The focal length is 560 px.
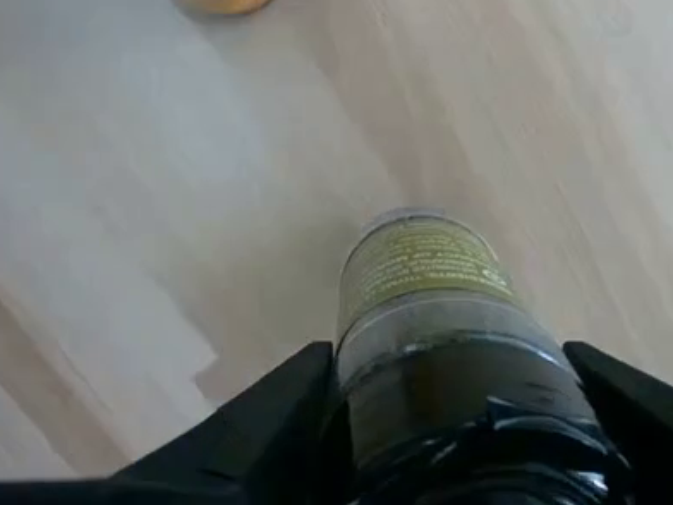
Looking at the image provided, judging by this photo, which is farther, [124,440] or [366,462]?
[124,440]

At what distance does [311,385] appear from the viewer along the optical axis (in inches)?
3.33

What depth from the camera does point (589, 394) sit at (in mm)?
82

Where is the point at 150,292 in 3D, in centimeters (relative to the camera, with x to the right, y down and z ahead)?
(-10.2, 2.3, 31.9)

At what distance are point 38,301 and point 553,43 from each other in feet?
0.95

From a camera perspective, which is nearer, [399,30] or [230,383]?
[399,30]

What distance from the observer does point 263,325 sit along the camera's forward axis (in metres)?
0.32

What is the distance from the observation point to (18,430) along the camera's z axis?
328 millimetres

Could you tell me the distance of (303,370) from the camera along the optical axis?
9.0 cm

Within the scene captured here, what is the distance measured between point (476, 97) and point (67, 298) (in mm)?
254

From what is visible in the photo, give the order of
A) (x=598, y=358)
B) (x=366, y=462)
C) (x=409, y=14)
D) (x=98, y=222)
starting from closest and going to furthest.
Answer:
1. (x=366, y=462)
2. (x=598, y=358)
3. (x=409, y=14)
4. (x=98, y=222)

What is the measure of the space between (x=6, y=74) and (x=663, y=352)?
0.33m

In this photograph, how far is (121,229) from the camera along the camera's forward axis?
314 millimetres

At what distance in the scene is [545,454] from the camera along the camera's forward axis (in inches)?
2.43

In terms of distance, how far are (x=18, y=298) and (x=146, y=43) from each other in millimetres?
153

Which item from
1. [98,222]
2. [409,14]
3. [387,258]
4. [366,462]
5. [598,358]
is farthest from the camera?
[98,222]

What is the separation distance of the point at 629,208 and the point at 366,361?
123 millimetres

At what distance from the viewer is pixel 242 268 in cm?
31.8

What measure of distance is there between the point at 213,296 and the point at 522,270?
198mm

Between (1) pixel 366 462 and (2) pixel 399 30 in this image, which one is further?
(2) pixel 399 30

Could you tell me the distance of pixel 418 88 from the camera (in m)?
0.16

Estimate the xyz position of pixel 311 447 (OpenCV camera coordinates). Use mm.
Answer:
(-3, 28, 80)

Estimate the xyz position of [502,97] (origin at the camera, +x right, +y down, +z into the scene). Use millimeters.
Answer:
(49, -46, 161)
